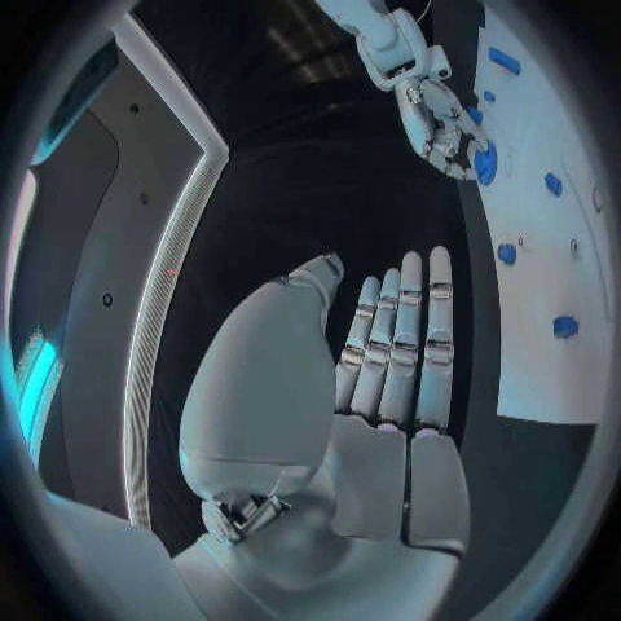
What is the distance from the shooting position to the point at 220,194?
1.18 m

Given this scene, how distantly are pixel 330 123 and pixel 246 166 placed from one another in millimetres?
698

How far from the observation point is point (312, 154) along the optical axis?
2.955 ft

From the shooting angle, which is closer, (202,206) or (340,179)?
(340,179)

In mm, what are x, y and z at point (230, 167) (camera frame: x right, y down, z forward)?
(-751, -1035, 1288)

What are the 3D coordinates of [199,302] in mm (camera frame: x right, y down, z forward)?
(-658, -36, 887)

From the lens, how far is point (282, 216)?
2.719 feet

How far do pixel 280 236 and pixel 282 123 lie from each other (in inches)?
36.35

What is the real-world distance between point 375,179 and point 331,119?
61.6 cm

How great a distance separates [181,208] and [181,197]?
97 mm

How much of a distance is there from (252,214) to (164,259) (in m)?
0.78

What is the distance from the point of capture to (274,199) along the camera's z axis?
2.920 feet

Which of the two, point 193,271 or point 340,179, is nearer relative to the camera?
point 340,179

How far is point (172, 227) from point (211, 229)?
0.40 metres

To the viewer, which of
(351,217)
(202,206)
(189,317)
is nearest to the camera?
(351,217)

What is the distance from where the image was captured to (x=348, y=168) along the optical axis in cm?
76.8

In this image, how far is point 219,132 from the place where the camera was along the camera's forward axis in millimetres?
1223

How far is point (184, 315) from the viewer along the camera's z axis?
917mm

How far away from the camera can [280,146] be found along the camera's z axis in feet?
3.48

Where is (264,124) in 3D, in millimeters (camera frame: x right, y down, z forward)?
(-404, -1218, 1102)

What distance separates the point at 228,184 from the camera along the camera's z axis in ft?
3.90

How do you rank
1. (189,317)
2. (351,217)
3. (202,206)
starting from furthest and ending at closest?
(202,206), (189,317), (351,217)
